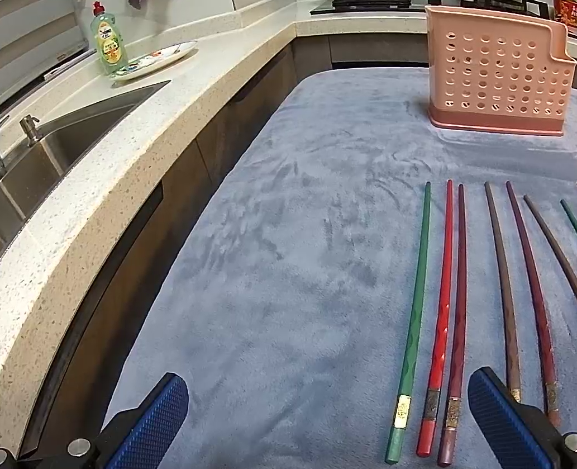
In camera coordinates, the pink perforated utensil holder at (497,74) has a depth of 12 inches.
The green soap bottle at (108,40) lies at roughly 29 inches from the camera.
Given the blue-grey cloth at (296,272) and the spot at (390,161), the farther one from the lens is the spot at (390,161).
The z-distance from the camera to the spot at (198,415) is 7 inches.
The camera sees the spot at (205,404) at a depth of 8 inches.
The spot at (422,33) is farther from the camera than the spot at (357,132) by 11 inches.
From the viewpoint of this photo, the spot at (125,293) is 12 inches away.
